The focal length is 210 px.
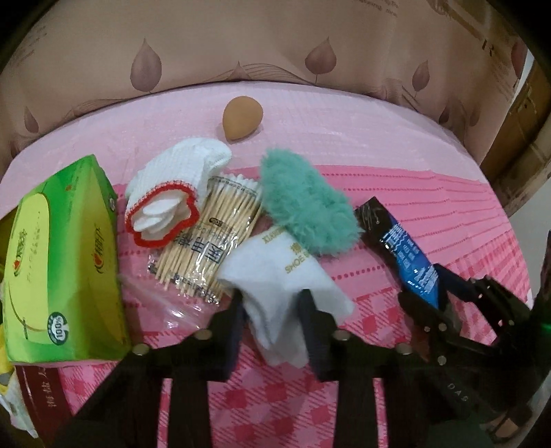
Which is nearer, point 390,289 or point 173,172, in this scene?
point 173,172

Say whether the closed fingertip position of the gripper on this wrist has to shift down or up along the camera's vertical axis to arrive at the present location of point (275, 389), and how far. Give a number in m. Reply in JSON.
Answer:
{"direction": "down", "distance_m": 0.061}

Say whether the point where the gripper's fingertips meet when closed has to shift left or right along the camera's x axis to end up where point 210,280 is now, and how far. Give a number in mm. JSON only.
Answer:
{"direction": "left", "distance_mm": 38}

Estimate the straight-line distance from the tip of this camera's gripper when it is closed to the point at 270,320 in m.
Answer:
0.025

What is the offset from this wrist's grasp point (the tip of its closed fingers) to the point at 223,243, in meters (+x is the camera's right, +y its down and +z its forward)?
(-0.031, -0.030, 0.006)

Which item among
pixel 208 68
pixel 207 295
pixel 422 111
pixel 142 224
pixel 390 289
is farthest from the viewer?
pixel 422 111

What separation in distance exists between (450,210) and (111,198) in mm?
380

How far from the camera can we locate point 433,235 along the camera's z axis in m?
0.184

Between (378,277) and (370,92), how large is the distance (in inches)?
14.63

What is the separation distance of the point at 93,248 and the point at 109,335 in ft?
0.162

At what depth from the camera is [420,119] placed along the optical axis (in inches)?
13.64

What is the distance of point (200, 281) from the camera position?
125mm

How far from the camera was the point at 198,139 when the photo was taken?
135 mm

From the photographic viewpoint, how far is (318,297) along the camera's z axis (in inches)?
4.75

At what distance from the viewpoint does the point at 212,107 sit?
0.233 metres

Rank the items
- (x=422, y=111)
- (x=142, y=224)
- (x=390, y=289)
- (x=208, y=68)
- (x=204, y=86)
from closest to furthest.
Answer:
(x=142, y=224) < (x=390, y=289) < (x=208, y=68) < (x=204, y=86) < (x=422, y=111)

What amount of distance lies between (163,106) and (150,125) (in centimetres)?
4.9

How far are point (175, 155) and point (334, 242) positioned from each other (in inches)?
4.81

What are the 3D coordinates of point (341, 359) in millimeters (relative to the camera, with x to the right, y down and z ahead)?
(27, 46, 67)

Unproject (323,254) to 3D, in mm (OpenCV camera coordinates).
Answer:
(35, 12, 140)

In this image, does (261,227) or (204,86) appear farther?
(204,86)

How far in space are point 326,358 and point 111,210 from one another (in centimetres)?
17.1

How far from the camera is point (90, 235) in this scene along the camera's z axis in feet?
0.291

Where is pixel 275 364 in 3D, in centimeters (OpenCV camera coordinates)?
(0.2, 7.8, 11.2)

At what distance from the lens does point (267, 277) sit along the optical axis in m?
0.115

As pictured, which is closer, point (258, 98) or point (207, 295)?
point (207, 295)

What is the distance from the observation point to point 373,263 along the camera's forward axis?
0.158 meters
